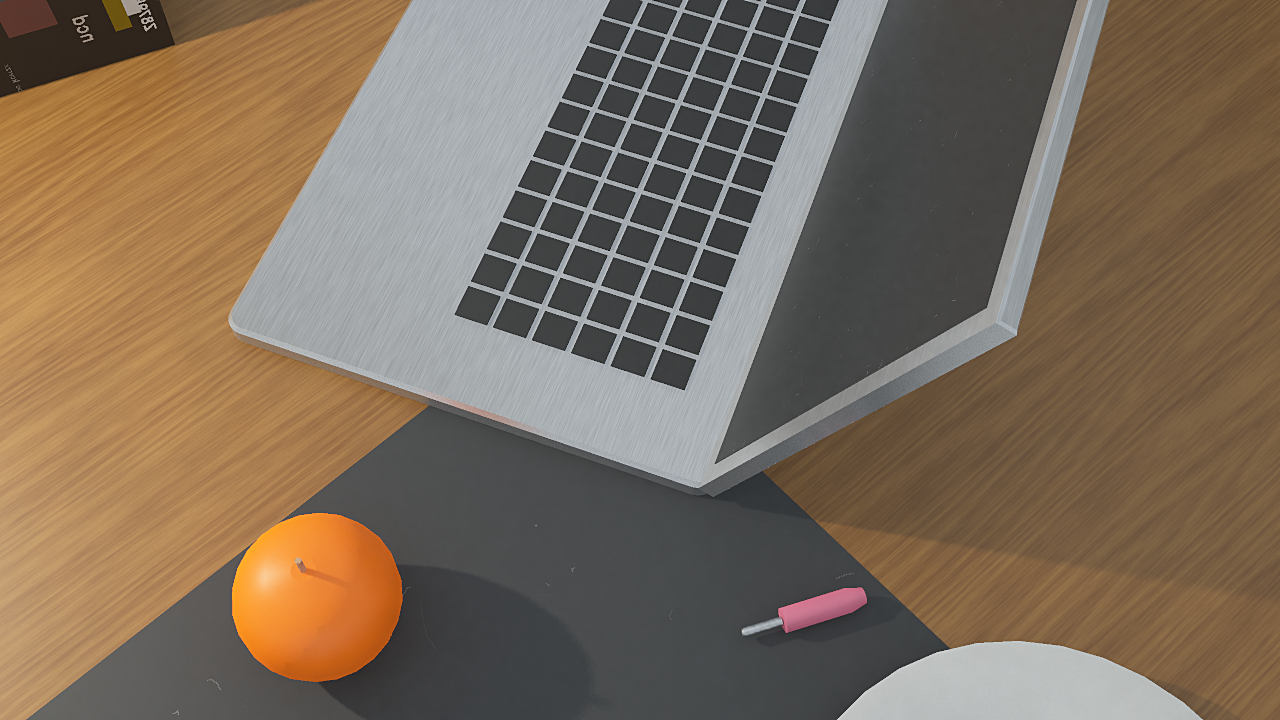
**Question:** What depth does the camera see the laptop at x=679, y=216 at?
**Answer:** From the lens, the laptop at x=679, y=216 is about 69.0cm away.

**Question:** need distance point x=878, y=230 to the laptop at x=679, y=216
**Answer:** Measured in 3D, the distance from point x=878, y=230 to the laptop at x=679, y=216 is 13.5cm.

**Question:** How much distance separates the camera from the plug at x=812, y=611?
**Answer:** The image puts the plug at x=812, y=611 at a depth of 60.0cm.

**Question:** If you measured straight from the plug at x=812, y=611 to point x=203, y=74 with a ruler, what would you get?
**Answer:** The 3D distance between the plug at x=812, y=611 and point x=203, y=74 comes to 41.2cm.

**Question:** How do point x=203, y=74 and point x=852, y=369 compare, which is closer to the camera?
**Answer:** Of the two, point x=203, y=74 and point x=852, y=369, the one nearest the camera is point x=852, y=369.

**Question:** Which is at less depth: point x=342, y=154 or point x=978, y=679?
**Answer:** Point x=342, y=154 and point x=978, y=679 differ in depth, and the closer of them is point x=978, y=679.

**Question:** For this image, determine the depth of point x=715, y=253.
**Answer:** The range from the camera to point x=715, y=253 is 68.0cm.

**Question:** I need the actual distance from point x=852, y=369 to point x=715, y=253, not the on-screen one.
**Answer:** In the real scene, point x=852, y=369 and point x=715, y=253 are separated by 16.6cm, point to point.

